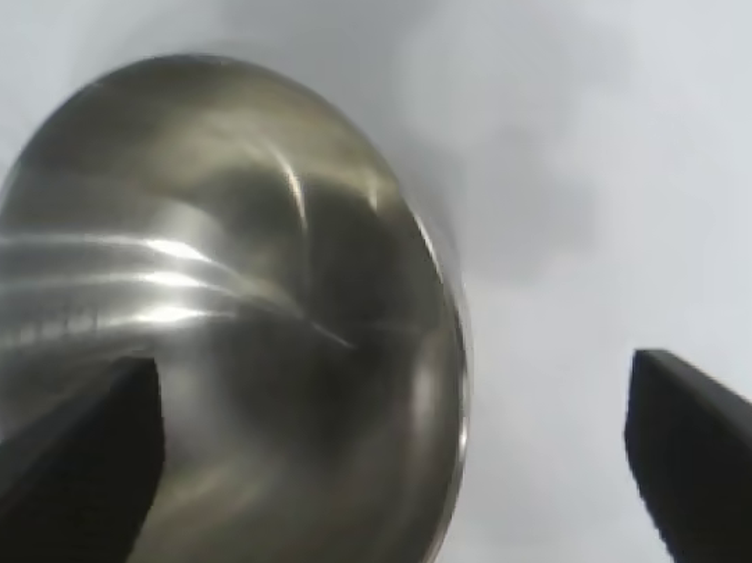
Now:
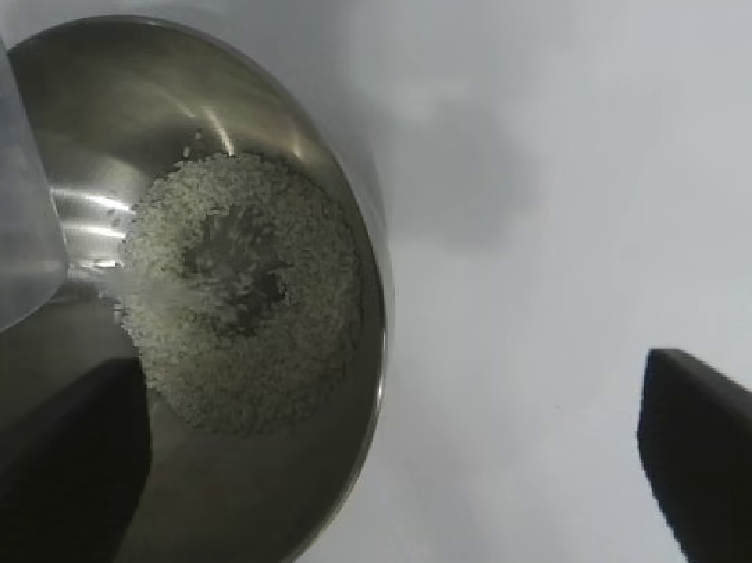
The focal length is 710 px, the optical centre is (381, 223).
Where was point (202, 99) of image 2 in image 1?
[269, 136]
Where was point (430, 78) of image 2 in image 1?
[505, 104]
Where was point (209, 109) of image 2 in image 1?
[276, 146]
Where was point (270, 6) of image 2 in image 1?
[335, 40]
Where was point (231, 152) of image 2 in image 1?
[299, 191]
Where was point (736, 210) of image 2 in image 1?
out of view
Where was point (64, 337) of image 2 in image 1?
hidden
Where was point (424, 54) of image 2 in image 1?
[498, 80]
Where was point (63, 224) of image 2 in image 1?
[131, 271]
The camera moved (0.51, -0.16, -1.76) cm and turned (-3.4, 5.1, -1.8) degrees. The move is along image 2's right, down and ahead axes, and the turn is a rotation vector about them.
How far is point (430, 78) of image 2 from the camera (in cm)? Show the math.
Match in image 1: (505, 104)
Lens distortion: small
Without the rotation = (505, 104) rotated by (3.4, -5.1, 1.8) degrees = (446, 65)
Shift in x = 446 − 430 = 16 px
Pixels from centre = 446 − 381 = 65 px
Depth = (focal length × move right − pixels from centre × move ahead) ÷ shift = (710 × 0.51 − 65 × (-1.76)) ÷ 16 = (362.1 − (-114.4)) ÷ 16 = 476.5 ÷ 16 = 29.8 cm
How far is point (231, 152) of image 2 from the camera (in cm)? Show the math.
Match in image 1: (299, 191)
Lens distortion: small
Without the rotation = (299, 191) rotated by (3.4, -5.1, 1.8) degrees = (235, 144)
Shift in y = 144 − 152 = -8 px, too small to triangulate
Estimated depth ≈ 30.8 cm
